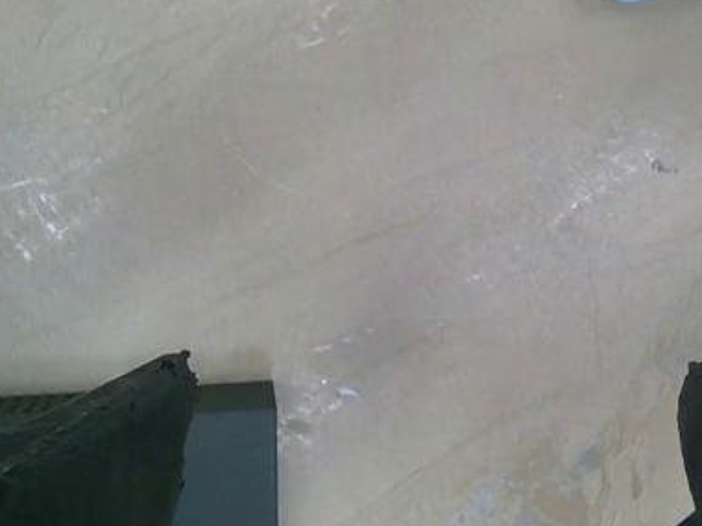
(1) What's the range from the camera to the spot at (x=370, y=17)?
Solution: 26.7cm
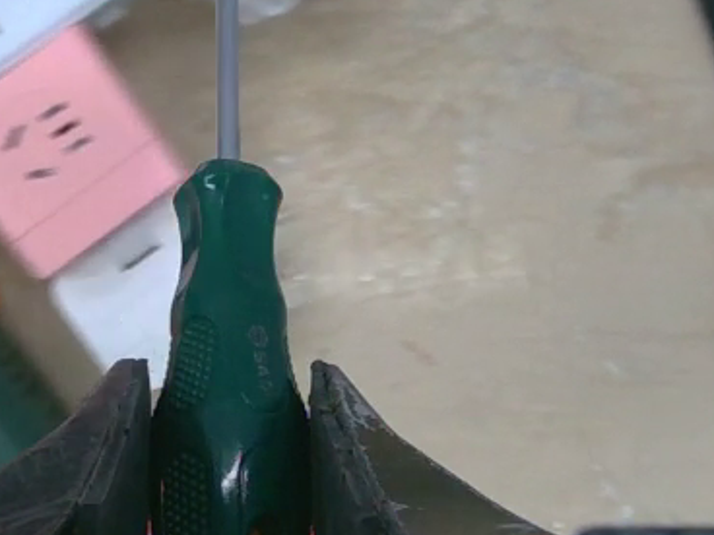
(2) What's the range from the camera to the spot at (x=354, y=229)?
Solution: 32.6cm
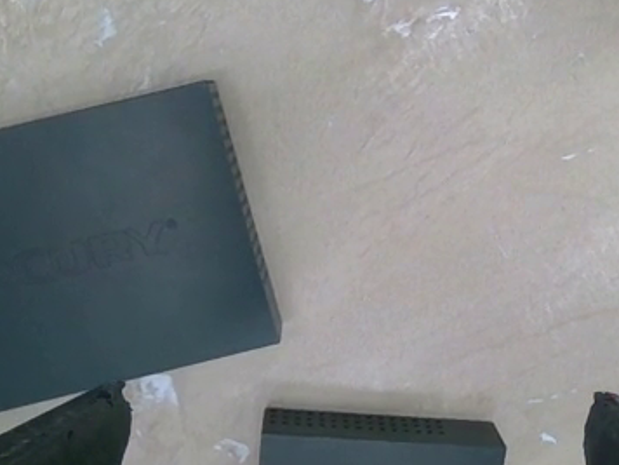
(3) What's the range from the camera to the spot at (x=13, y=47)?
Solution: 29.2cm
